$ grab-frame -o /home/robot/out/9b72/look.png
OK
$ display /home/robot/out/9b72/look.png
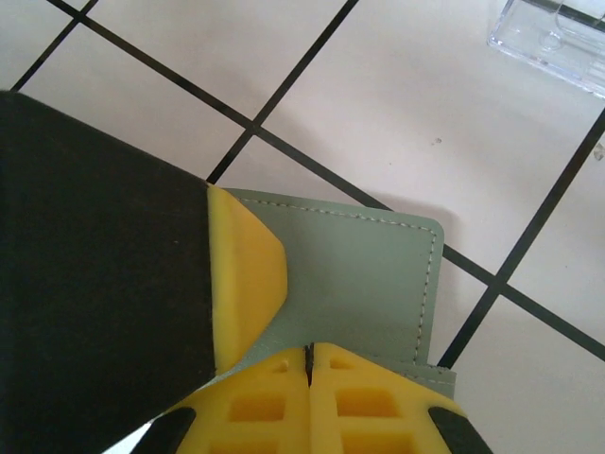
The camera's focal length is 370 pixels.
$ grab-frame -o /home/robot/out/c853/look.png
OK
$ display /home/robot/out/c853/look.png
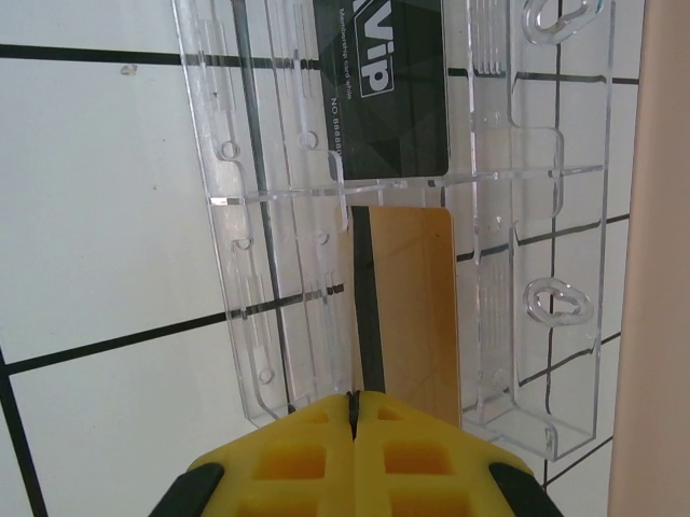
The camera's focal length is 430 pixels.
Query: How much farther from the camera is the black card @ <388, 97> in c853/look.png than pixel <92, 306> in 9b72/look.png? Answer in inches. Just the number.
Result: 3
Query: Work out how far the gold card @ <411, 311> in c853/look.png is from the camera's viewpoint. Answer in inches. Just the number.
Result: 6
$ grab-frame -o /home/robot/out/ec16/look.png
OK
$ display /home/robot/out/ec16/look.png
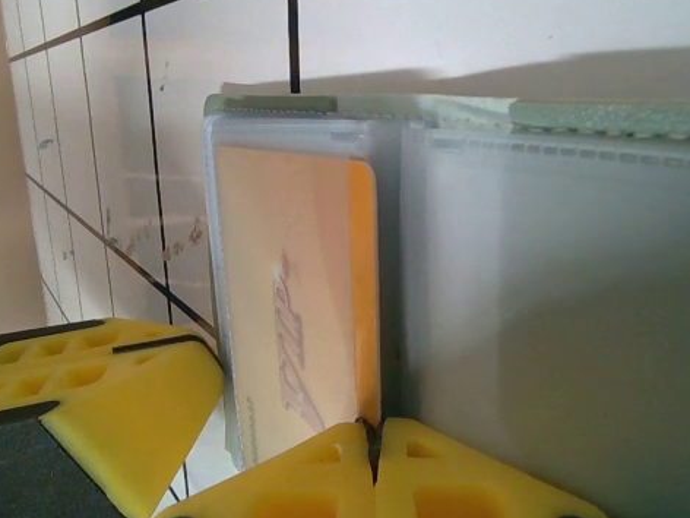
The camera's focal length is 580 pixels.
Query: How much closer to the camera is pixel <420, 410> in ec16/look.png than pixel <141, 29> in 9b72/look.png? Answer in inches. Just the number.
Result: 3
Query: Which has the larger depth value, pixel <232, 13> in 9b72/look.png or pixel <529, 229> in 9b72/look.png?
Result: pixel <232, 13> in 9b72/look.png
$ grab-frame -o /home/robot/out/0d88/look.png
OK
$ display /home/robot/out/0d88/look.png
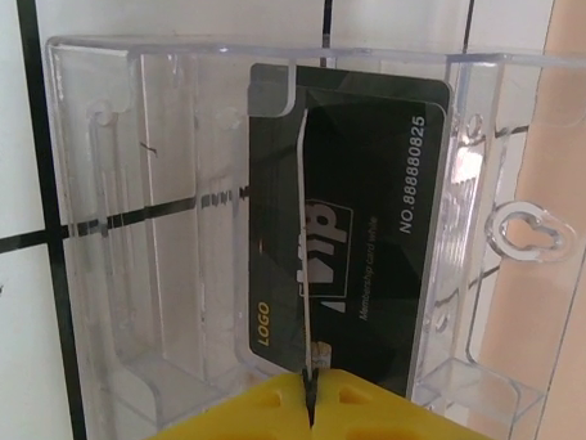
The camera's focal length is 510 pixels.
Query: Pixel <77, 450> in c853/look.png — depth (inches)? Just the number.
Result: 6
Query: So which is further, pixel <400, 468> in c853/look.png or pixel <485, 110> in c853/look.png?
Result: pixel <485, 110> in c853/look.png
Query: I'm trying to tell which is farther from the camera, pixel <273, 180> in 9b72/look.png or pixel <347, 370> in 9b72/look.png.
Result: pixel <273, 180> in 9b72/look.png
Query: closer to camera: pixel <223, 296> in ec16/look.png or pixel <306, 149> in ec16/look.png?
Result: pixel <306, 149> in ec16/look.png
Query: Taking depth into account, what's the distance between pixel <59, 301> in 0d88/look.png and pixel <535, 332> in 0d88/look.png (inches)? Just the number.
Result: 14
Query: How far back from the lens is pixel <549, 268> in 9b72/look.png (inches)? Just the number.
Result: 5
